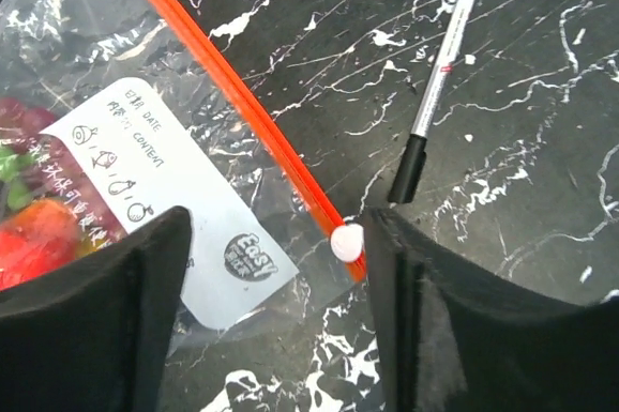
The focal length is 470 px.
**How far left or right of the fingertips is the white slider at 345,242?**
right: 0.028 m

**How far is the thin pen at 442,77 from the end effector fingertips?**
roughly 0.173 m

**How far does the white slider at 345,242 lie from the point of view of this shot?**
roughly 0.210 m

**from the fingertips, is the zipper at 212,72 under 0.08 m away
(yes/no)**
no

